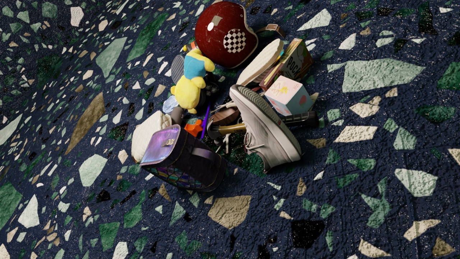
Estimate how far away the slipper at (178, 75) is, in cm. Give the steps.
Edges: (173, 59), (201, 107)
Actual span across the view ≈ 21.9 cm
Apparent span = √((201 − 173)² + (107 − 59)²) = 56 px
Focal length ≈ 330 px
Distance from the camera = focal length × actual span ÷ apparent span = 330 × 21.9 ÷ 56 = 129.1 cm
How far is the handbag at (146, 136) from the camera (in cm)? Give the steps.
Edges: (168, 114), (132, 157)
Actual span across the view ≈ 20.8 cm
Apparent span = √((168 − 132)² + (157 − 114)²) = 56 px
Distance from the camera = focal length × actual span ÷ apparent span = 330 × 20.8 ÷ 56 = 122.6 cm
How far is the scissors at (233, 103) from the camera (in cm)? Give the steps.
Edges: (210, 112), (264, 92)
Actual span across the view ≈ 19.4 cm
Apparent span = √((264 − 210)² + (112 − 92)²) = 58 px
Distance from the camera = focal length × actual span ÷ apparent span = 330 × 19.4 ÷ 58 = 110.4 cm
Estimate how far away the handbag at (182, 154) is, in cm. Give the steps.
Edges: (150, 139), (222, 180)
Actual span across the view ≈ 24.7 cm
Apparent span = √((222 − 150)² + (180 − 139)²) = 83 px
Distance from the camera = focal length × actual span ÷ apparent span = 330 × 24.7 ÷ 83 = 98.2 cm
